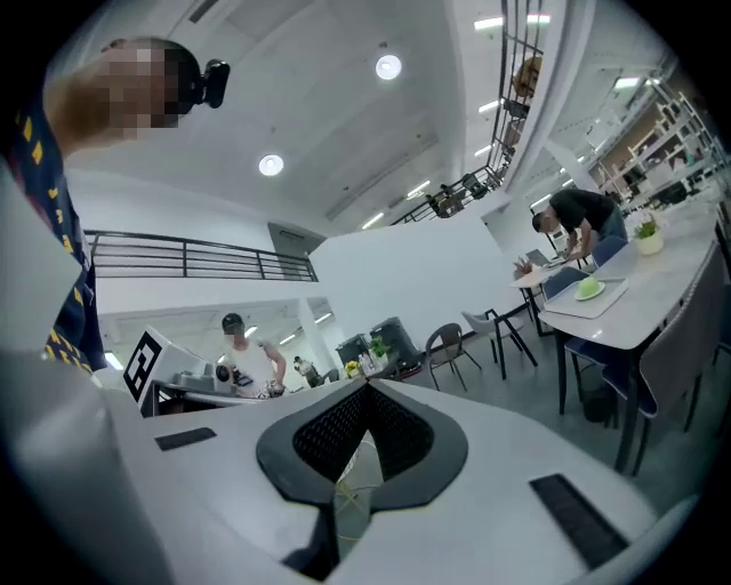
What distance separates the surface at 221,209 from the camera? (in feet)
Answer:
From the lens, the surface at 221,209 is about 10.1 feet away.
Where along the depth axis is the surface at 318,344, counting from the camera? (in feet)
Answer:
The distance between the camera and the surface at 318,344 comes out to 11.7 feet.
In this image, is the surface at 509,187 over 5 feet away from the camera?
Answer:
yep
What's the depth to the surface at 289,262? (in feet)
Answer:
Looking through the camera, the surface at 289,262 is about 14.1 feet away.
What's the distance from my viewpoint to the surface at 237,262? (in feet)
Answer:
By my estimate, the surface at 237,262 is 9.5 feet from the camera.
